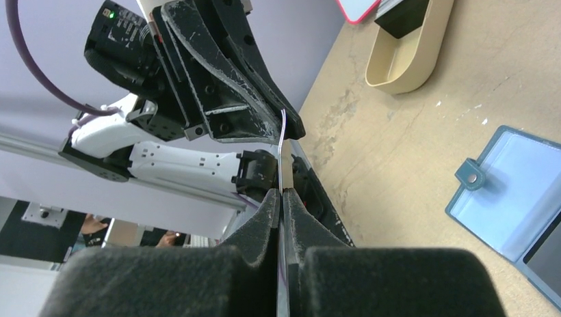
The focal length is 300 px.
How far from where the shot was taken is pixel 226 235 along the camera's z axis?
1.082m

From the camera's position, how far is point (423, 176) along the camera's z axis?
1.170ft

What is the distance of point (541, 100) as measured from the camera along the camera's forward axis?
0.860 feet

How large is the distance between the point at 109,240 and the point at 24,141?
0.620 meters

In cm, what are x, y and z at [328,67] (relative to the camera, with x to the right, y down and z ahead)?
(11.3, -21.4, 69.8)

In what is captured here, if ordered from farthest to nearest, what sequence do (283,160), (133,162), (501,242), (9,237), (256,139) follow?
(9,237), (133,162), (501,242), (256,139), (283,160)

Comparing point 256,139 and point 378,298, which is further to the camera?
point 256,139

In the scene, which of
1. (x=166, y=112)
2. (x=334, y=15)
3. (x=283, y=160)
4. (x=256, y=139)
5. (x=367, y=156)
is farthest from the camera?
(x=334, y=15)

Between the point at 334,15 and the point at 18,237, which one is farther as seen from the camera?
the point at 18,237

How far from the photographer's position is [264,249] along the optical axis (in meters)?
0.072

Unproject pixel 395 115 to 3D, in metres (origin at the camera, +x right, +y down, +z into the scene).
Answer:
(0.169, -0.063, 0.436)

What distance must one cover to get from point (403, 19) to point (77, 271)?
0.496m

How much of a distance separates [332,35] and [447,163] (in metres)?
0.523

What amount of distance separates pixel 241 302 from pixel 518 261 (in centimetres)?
28.8

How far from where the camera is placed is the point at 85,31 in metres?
0.647

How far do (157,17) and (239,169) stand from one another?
354 millimetres

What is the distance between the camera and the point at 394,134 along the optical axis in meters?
0.424

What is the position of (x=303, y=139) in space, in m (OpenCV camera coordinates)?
(0.055, -0.045, 0.709)

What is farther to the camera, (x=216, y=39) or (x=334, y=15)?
(x=334, y=15)

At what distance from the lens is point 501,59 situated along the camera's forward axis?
308mm

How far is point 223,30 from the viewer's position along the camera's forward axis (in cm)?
20.4

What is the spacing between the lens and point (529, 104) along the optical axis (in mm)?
270

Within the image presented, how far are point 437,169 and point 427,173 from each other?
13 millimetres
